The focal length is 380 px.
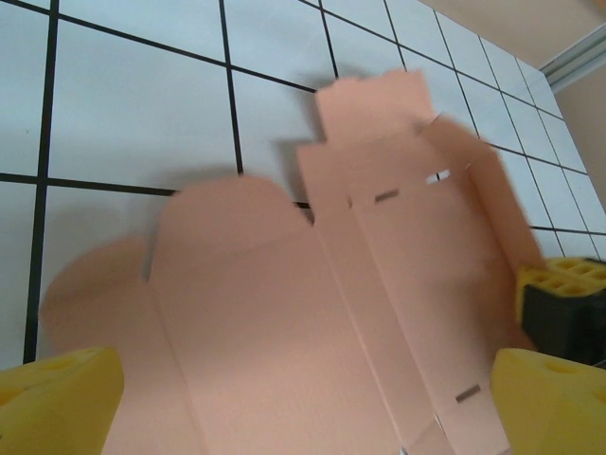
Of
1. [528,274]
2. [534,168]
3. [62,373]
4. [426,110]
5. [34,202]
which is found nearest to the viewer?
[62,373]

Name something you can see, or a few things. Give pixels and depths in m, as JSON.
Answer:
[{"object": "sheet", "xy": [285, 314], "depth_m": 0.208}]

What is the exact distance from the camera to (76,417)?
0.08 meters

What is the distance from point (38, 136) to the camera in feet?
0.57

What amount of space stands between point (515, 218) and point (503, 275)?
43 mm

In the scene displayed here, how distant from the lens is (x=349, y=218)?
25.0 cm

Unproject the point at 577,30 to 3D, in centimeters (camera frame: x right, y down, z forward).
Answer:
(44.5, -32.0, 59.9)

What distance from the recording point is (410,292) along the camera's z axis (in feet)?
0.82

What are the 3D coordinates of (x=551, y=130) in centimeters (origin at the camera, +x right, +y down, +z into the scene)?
(37.9, -15.0, 56.1)

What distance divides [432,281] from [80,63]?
0.25 meters

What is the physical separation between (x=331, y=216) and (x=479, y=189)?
11.6 cm

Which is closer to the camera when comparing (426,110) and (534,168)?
(426,110)

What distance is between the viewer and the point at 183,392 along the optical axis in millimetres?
168

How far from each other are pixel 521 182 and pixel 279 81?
0.32 m

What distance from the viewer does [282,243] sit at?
0.729ft

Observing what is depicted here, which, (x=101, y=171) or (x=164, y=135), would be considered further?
(x=164, y=135)

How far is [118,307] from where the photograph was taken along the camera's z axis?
0.544 ft

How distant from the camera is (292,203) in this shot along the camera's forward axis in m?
0.24
